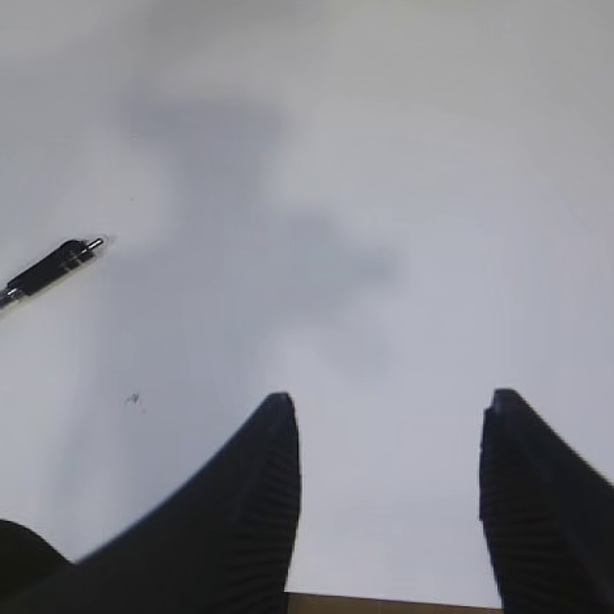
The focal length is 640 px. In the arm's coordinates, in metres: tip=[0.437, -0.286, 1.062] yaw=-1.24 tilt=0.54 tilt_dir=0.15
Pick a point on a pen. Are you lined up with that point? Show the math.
Pen: at (75, 253)
Where the gripper would land: (332, 365)
Gap right in the picture ≈ -0.152 m
Gap up in the picture ≈ 0.069 m
Picture right, in the arm's axes = (cos(yaw), sin(yaw)) = (cos(-1.24), sin(-1.24)) = (0.325, -0.946)
Picture up, in the arm's axes = (-sin(yaw), cos(yaw)) = (0.946, 0.325)
Move = gap right × picture right + gap up × picture up = -0.152 × (0.325, -0.946) + 0.069 × (0.946, 0.325) = (0.016, 0.166) m
Goal = tip + move = (0.437, -0.286) + (0.016, 0.166) = (0.453, -0.120) m
Length of the move = √(0.016² + 0.166²) = 0.167 m
Lined up (within 0.02 m)? 0.167 ≥ 0.02, so no
